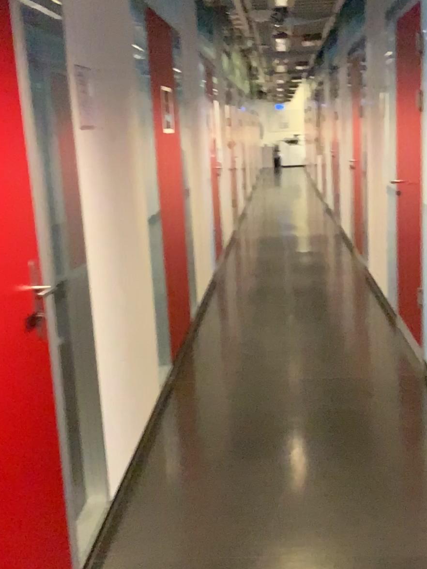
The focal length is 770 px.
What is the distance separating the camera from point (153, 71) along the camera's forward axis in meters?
4.55

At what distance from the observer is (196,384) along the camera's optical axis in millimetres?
4496

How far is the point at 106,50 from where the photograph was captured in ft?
11.2

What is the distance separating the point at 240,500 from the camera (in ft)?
10.0

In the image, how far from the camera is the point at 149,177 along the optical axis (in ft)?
14.4

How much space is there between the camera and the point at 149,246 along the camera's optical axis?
4309 millimetres

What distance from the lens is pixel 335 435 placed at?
12.0 ft

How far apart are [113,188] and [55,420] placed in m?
1.27

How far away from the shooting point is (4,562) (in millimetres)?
1917

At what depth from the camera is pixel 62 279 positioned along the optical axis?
2.71m

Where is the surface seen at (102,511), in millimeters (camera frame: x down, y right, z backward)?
(862, -420, -2949)

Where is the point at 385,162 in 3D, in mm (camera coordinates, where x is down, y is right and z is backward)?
(-784, 1112, -4937)

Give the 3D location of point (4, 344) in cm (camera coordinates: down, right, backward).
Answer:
(15, -54, -201)
